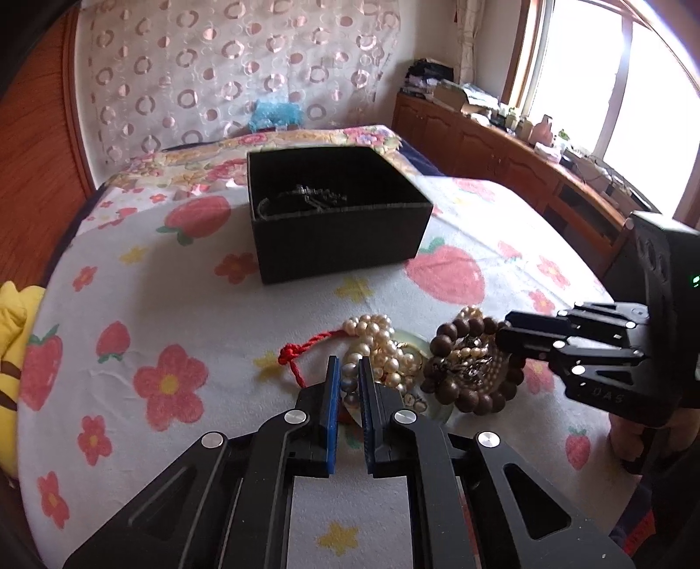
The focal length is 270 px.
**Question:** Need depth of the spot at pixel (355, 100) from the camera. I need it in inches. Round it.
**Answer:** 64 in.

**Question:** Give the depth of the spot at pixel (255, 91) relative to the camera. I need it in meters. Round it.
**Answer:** It's about 1.36 m away.

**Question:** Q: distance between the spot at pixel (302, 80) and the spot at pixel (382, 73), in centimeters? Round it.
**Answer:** Best guess: 61 cm.

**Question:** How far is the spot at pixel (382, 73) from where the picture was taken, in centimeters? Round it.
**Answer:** Maybe 150 cm.

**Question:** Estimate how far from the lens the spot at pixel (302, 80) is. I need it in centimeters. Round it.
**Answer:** The camera is 142 cm from the spot at pixel (302, 80).

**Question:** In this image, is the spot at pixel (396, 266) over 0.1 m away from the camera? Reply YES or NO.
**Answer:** YES.

